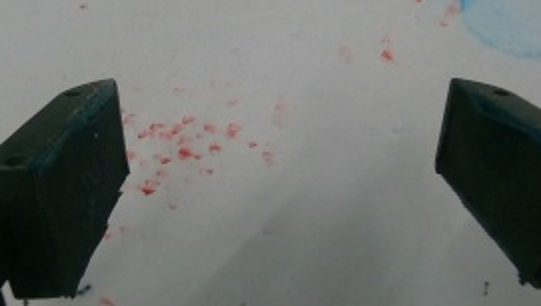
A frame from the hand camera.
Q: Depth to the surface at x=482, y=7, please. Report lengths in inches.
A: 6.0 inches
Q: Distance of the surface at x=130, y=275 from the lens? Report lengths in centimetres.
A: 12.9 centimetres
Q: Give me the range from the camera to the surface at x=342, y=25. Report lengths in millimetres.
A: 159 millimetres
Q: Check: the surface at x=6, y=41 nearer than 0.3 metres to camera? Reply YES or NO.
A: YES
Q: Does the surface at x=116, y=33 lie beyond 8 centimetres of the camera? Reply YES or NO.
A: YES
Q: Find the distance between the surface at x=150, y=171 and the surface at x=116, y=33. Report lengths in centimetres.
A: 7.0 centimetres
